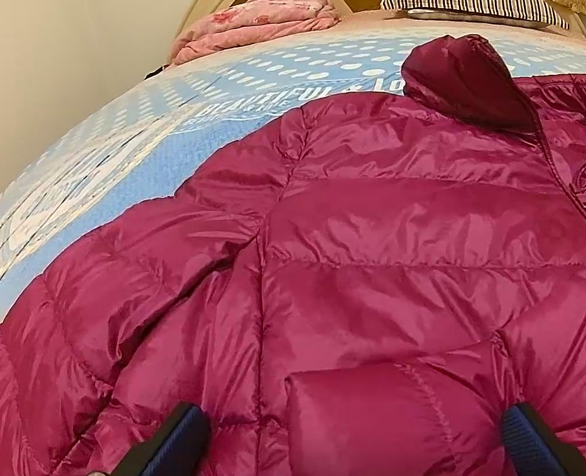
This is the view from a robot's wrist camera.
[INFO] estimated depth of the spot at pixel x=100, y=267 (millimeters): 167
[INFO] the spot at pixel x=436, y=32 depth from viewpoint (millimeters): 700
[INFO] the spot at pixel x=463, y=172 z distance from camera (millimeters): 170
